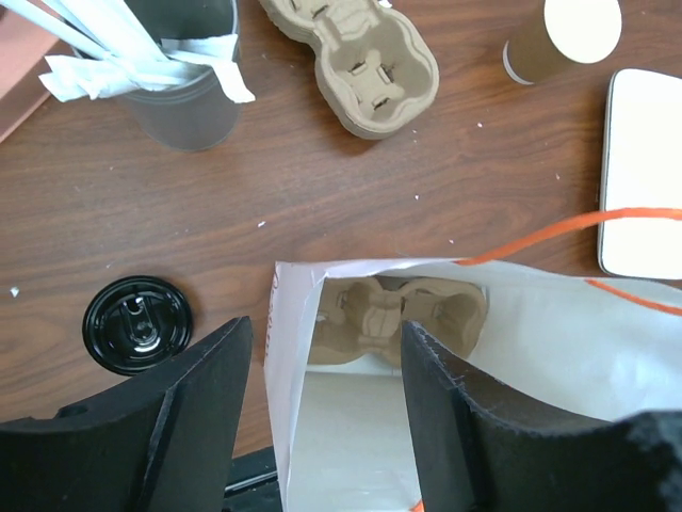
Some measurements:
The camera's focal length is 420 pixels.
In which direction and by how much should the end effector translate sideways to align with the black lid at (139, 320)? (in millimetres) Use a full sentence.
Seen from the wrist camera, the black lid at (139, 320) is offset from the fingertips by 184 millimetres to the left.
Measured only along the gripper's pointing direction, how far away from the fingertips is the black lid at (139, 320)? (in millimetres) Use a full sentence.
In the gripper's forward direction, the gap from the tips to the black lid at (139, 320) measures 133 millimetres.
